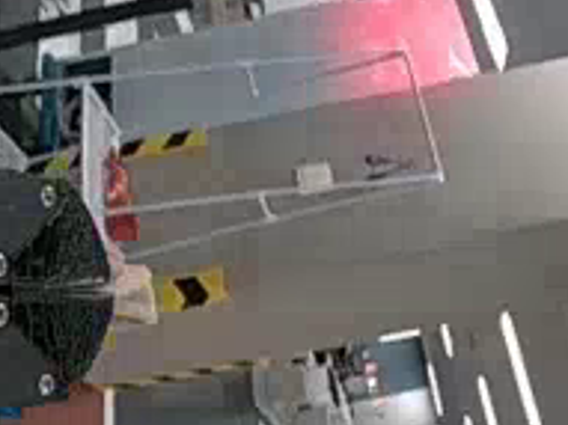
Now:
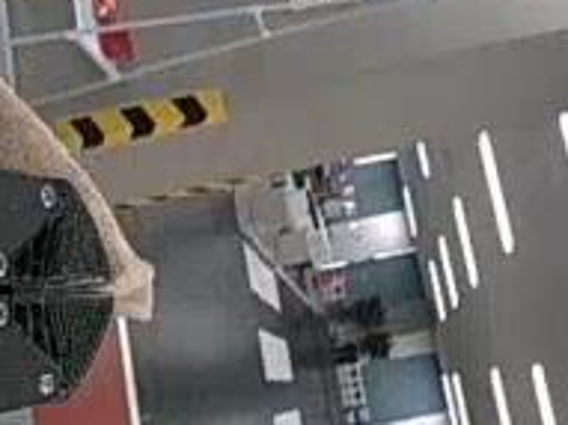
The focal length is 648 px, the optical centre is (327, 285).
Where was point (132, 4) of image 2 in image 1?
[142, 189]
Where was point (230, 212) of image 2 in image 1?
[245, 388]
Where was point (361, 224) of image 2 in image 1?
[384, 401]
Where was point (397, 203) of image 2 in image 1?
[421, 381]
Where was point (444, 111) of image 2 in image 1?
[456, 294]
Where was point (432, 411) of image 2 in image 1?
out of view
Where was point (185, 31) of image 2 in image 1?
[193, 214]
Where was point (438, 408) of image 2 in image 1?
out of view
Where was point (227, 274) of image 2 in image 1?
out of view
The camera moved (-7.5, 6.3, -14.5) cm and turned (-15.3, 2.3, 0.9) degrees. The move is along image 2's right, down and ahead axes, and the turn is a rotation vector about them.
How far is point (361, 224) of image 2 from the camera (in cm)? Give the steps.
Match in image 1: (384, 401)
Lens distortion: small
With the camera's turn undone = (384, 401) rotated by (15.3, -2.3, -0.9) degrees = (358, 226)
Parallax in x = 358 - 361 = -3 px, too small to triangulate
Depth ≈ 1085.3 cm
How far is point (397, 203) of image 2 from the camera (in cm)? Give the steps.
Match in image 1: (421, 381)
Lens distortion: small
With the camera's turn undone = (421, 381) rotated by (15.3, -2.3, -0.9) degrees = (394, 206)
Parallax in x = 394 - 397 = -3 px, too small to triangulate
Depth ≈ 1084.7 cm
